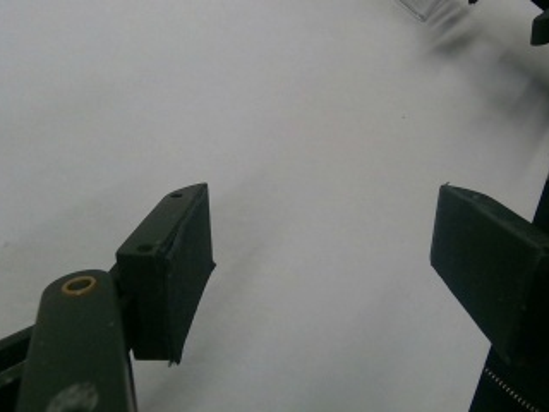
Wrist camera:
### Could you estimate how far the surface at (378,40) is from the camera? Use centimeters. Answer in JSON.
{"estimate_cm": 28.7}

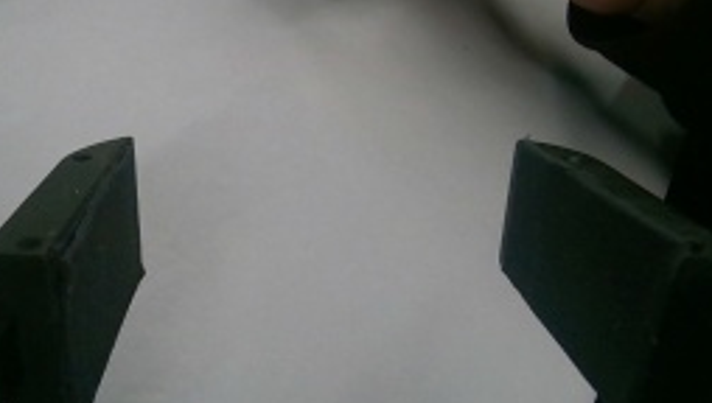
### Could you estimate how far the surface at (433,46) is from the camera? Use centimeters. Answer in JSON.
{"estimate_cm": 26.7}

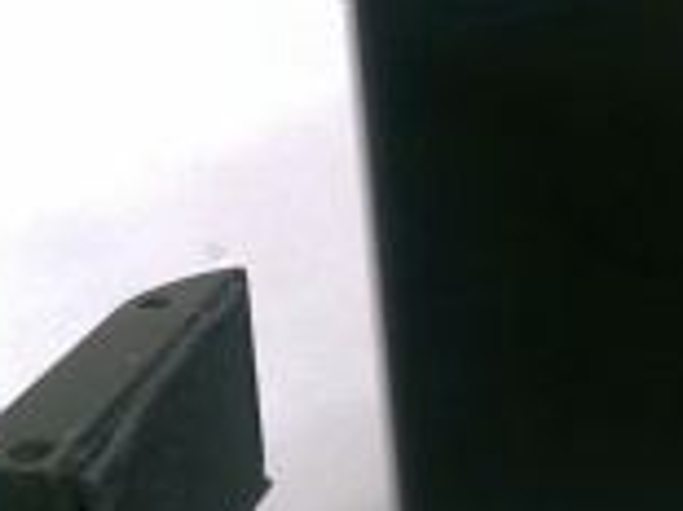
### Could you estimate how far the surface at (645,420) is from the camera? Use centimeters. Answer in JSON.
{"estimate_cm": 13.7}

